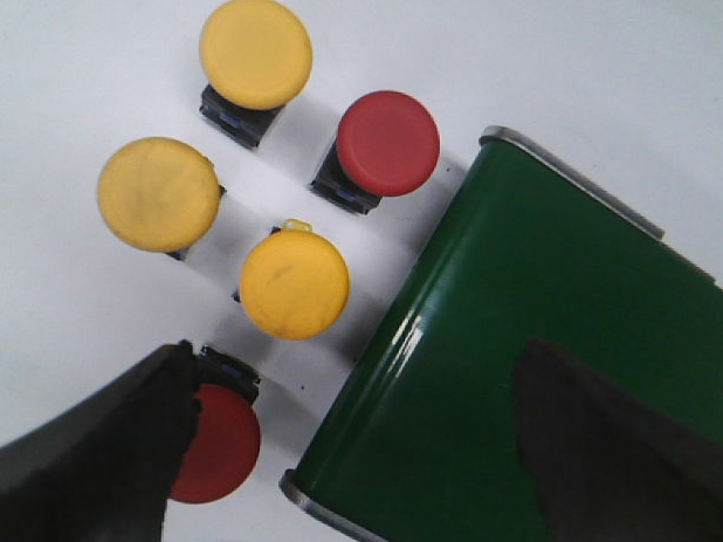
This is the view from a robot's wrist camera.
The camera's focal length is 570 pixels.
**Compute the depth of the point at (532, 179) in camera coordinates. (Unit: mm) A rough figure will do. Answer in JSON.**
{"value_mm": 222}

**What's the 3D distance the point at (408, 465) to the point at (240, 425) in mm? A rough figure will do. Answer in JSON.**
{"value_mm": 63}

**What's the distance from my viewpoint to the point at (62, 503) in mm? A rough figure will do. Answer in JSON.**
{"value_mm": 71}

